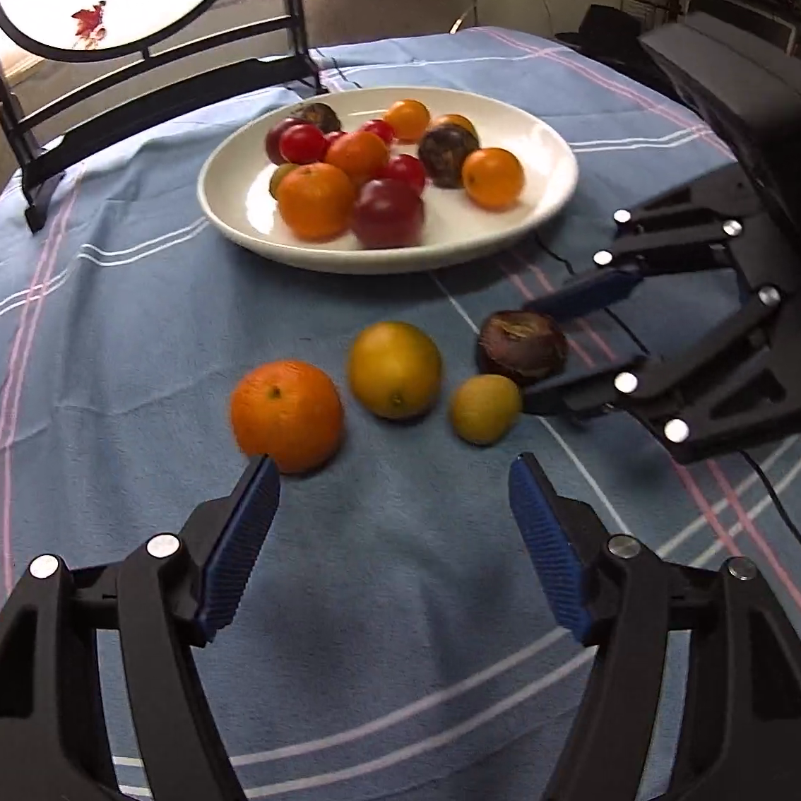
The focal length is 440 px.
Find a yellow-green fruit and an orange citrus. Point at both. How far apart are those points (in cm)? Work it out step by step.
Yellow-green fruit: at (487, 402), depth ≈ 15.9 cm
Orange citrus: at (287, 412), depth ≈ 14.8 cm
Gap across the image ≈ 7.2 cm
Depth gap = 15.9 − 14.8 = 1.1 cm
Total distance = √(gap across the image² + depth gap²) = √(7.2² + 1.1²) = 7.3 cm
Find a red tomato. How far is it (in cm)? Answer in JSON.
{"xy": [302, 144], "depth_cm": 26.1}
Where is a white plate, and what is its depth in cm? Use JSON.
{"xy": [244, 159], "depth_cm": 29.5}
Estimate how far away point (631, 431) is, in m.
0.164
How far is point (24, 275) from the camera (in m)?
0.266
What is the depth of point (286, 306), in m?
0.223
